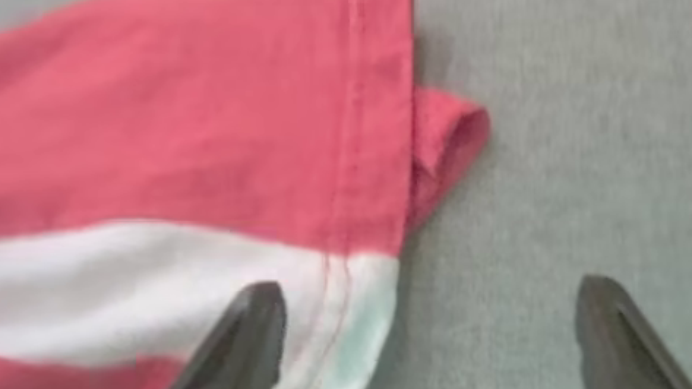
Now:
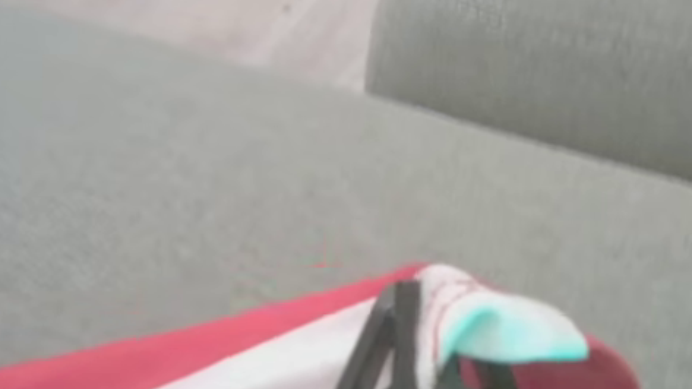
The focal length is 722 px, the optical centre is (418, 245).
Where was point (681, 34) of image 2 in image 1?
out of view
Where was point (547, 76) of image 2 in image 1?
out of view
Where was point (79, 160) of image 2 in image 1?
out of view
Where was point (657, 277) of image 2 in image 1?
out of view
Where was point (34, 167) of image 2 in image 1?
out of view
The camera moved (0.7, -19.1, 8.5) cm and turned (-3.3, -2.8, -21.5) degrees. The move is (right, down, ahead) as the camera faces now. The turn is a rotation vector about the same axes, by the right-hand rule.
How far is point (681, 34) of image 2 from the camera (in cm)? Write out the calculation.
Same point in image 1: out of view, so can't triangulate
Estimated depth: about 33.7 cm
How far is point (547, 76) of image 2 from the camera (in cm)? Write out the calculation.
Same point in image 1: out of view, so can't triangulate
Estimated depth: about 36.9 cm
